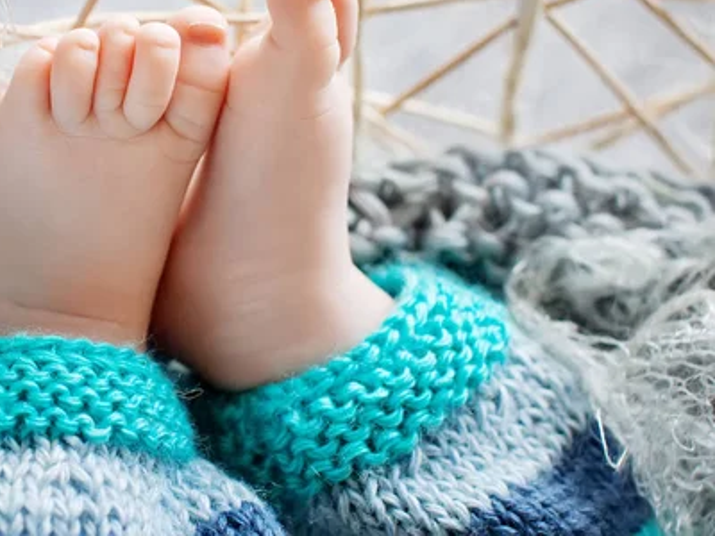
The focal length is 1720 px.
How long is it, the turquoise knitted cuff located at [363, 390] (cm)?
Answer: Around 5.4 cm
Give me the range from the camera to the turquoise knitted cuff located at [363, 390]. I need it in cm.
Answer: Around 29.3 cm
